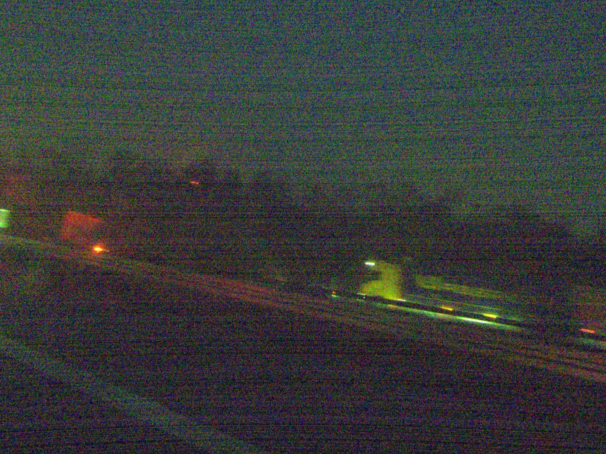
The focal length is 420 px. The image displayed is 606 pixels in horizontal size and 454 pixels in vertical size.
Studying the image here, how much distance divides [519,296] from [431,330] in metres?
27.0

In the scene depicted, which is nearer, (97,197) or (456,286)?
(456,286)

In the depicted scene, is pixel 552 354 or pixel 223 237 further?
pixel 223 237

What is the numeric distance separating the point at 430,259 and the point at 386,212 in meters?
16.6

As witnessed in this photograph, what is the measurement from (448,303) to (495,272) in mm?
3814

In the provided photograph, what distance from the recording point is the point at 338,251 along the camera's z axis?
50.6m

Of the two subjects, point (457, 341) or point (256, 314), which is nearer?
point (457, 341)

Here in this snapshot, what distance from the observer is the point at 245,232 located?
4631cm

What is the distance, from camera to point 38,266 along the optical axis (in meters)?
10.2

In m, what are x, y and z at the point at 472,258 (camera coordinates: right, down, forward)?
(11.70, 2.09, 29.42)

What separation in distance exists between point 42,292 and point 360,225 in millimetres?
44474

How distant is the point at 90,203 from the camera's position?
5170 cm

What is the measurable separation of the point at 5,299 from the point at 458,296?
2813cm

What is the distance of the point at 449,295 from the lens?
29640 mm

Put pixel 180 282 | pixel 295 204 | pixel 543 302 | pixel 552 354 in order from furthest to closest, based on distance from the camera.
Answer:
1. pixel 295 204
2. pixel 543 302
3. pixel 180 282
4. pixel 552 354

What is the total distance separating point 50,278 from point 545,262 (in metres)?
43.2

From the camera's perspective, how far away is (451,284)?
97.5ft

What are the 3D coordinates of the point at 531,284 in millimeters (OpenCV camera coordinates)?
(15435, 3777, 28961)

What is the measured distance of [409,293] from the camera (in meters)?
30.1

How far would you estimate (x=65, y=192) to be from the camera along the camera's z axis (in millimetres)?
53050

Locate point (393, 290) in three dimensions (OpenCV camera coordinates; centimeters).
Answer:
(645, 443, 3015)

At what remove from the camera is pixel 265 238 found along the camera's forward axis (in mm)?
46026

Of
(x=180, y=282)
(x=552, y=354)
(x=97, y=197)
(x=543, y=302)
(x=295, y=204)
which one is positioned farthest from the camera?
(x=97, y=197)
